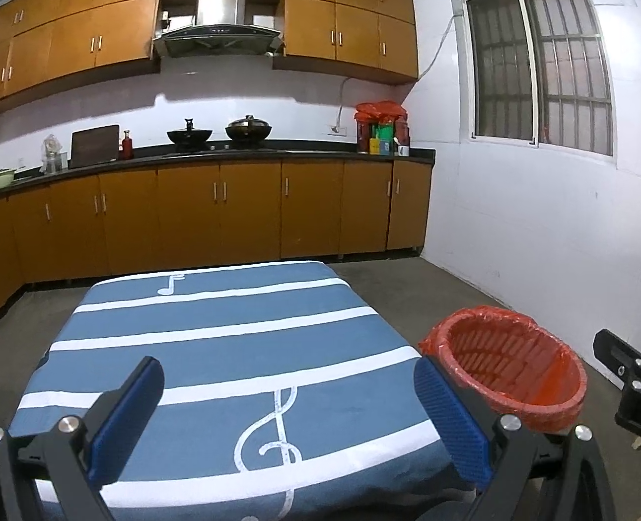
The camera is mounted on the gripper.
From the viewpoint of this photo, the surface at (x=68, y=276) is five feet away.
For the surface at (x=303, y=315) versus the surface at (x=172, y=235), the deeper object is the surface at (x=172, y=235).
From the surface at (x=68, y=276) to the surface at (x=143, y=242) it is two feet.
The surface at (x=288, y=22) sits five feet from the camera.
